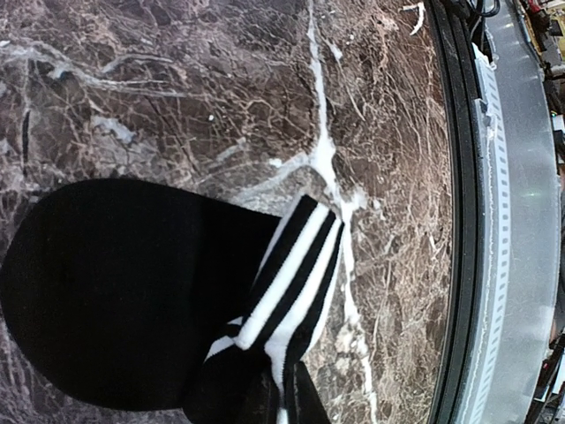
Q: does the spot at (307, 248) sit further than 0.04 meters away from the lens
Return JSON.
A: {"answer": true}
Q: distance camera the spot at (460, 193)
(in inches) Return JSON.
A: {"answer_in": 7.4}
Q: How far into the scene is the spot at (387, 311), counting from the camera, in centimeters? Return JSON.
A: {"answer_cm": 14.7}
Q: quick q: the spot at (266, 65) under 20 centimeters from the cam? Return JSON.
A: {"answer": true}
